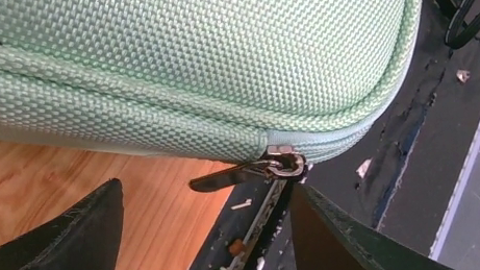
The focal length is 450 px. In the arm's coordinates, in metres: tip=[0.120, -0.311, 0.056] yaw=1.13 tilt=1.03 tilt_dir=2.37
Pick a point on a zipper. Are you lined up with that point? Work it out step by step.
Zipper: at (281, 166)
Going straight down, the gripper lands at: (152, 185)
Gap right in the picture ≈ -0.001 m
Gap up in the picture ≈ 0.009 m
Picture right, in the arm's axes = (cos(yaw), sin(yaw)) = (cos(1.13), sin(1.13)) = (0.427, 0.904)
Picture up, in the arm's axes = (-sin(yaw), cos(yaw)) = (-0.904, 0.427)
Move = gap right × picture right + gap up × picture up = -0.001 × (0.427, 0.904) + 0.009 × (-0.904, 0.427) = (-0.009, 0.003) m
Goal = tip + move = (0.120, -0.311) + (-0.009, 0.003) = (0.111, -0.308) m
Distance to move = √((-0.009)² + 0.003²) = 0.009 m
Lined up (within 0.02 m)? 0.009 < 0.02, so yes
